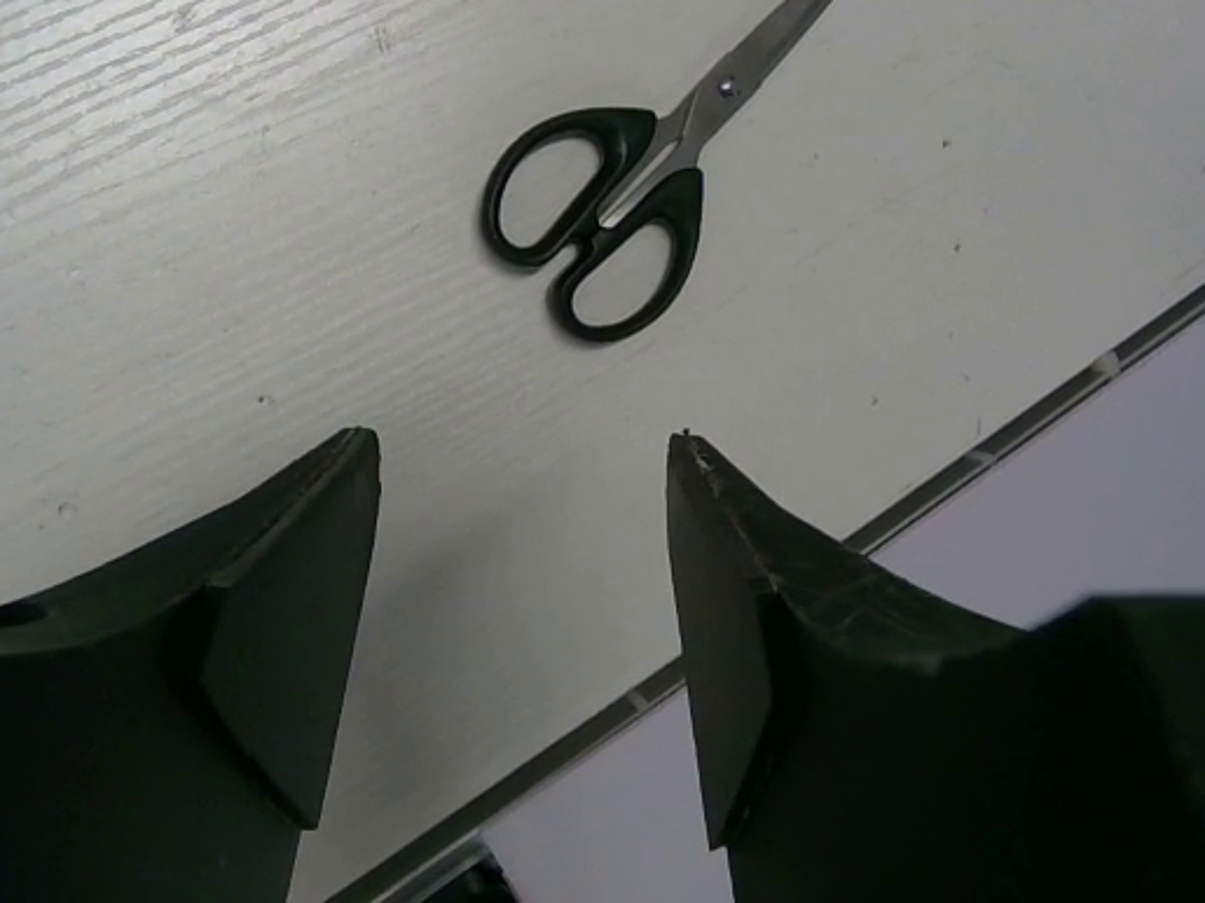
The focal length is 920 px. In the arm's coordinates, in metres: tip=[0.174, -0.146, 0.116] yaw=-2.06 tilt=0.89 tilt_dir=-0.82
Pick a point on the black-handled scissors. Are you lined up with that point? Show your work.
Black-handled scissors: pixel (649, 183)
Going straight down, the gripper lands at: (389, 389)
Offset right in the picture ≈ 0.075 m
Offset up in the picture ≈ 0.058 m
Picture right, in the arm's axes = (cos(yaw), sin(yaw)) = (cos(-2.06), sin(-2.06)) = (-0.470, -0.883)
Picture up, in the arm's axes = (-sin(yaw), cos(yaw)) = (0.883, -0.470)
Move = offset right * picture right + offset up * picture up = 0.075 * (-0.470, -0.883) + 0.058 * (0.883, -0.470) = (0.016, -0.093) m
New position = tip + move = (0.174, -0.146) + (0.016, -0.093) = (0.190, -0.239) m
Length of the move = sqrt(0.016^2 + (-0.093)^2) = 0.094 m
Lined up (within 0.02 m)? 0.094 >= 0.02, so no
